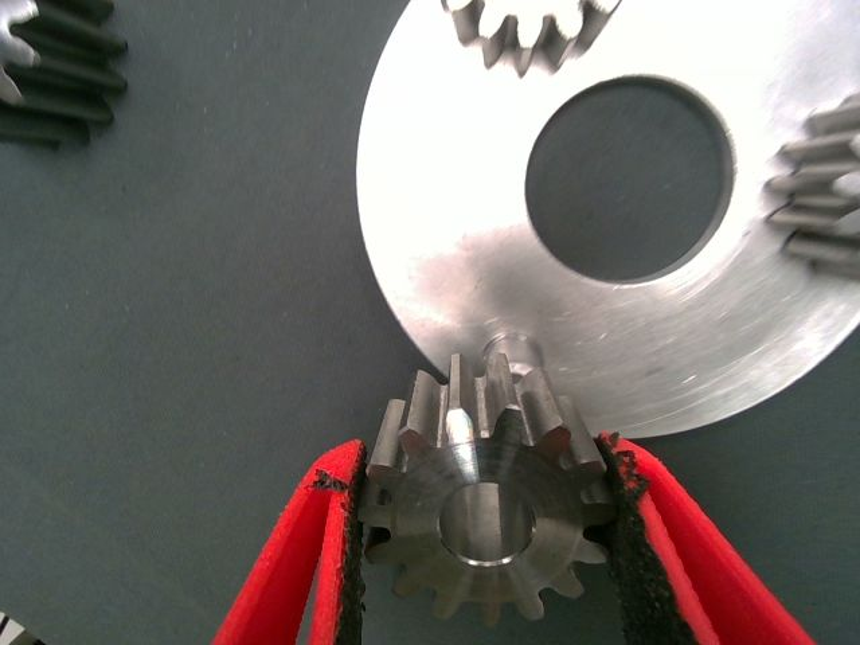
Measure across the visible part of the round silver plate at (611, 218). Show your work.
Real size ≈ 10.1 cm
Opposite edges: (362, 218), (763, 218)
Size in pixels = 763 - 362 = 401 px
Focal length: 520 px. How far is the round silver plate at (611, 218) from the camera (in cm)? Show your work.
Depth = focal length * real size / size in pixels = 520 * 10.1 / 401 = 13.1 cm
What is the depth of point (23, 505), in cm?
18.3
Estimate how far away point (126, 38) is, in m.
0.139
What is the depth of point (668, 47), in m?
0.121
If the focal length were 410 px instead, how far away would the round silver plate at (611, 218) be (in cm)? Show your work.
Depth = focal length * real size / size in pixels = 410 * 10.1 / 401 = 10.3 cm
